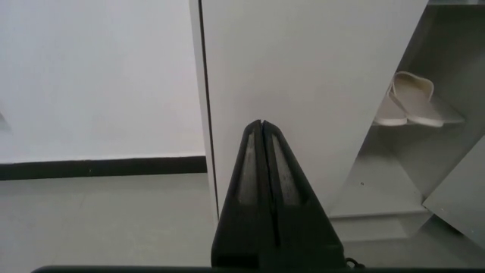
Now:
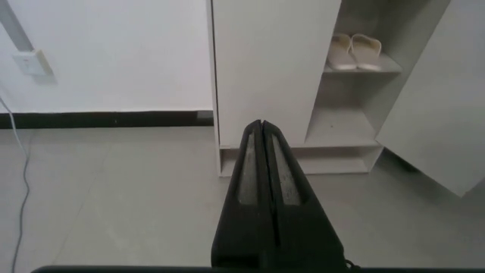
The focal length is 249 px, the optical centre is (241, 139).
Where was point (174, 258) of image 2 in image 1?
out of view
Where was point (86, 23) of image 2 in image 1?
[38, 58]
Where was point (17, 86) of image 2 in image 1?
out of view
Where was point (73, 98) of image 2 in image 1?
[34, 146]
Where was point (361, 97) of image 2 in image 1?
[396, 141]
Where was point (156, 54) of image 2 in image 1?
[134, 95]
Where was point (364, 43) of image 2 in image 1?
[406, 81]
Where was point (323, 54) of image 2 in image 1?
[369, 115]
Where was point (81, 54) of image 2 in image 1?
[38, 97]
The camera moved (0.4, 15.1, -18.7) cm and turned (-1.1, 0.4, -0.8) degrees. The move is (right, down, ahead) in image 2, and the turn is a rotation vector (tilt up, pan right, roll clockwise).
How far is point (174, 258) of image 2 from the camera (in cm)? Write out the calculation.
Same point in image 1: out of view, so can't triangulate
Depth by eye ≈ 67.6 cm
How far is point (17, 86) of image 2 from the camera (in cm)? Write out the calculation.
Same point in image 1: out of view, so can't triangulate
Depth by eye ≈ 88.2 cm
